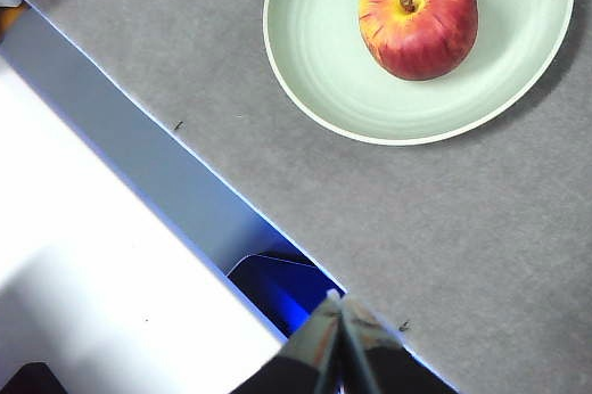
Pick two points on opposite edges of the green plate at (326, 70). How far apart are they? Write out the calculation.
True span ≈ 19.3 cm
Edges: (265, 41), (561, 41)
Apparent span = 561 - 265 = 296 px
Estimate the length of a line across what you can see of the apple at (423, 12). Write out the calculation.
True span ≈ 6.7 cm
Edges: (360, 25), (476, 3)
Apparent span = √((476 - 360)² + (25 - 3)²) = 118 px
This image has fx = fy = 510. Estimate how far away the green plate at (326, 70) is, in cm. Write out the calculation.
Depth = focal length × true span / apparent span = 510 × 19.3 / 296 = 33.3 cm
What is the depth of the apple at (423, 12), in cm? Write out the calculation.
Depth = focal length × true span / apparent span = 510 × 6.7 / 118 = 29.0 cm
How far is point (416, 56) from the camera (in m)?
0.297
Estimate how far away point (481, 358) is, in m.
0.302
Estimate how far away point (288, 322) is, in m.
0.926
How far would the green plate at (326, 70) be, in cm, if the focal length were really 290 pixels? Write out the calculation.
Depth = focal length × true span / apparent span = 290 × 19.3 / 296 = 18.9 cm
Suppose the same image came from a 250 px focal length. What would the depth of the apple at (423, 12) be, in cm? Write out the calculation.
Depth = focal length × true span / apparent span = 250 × 6.7 / 118 = 14.2 cm
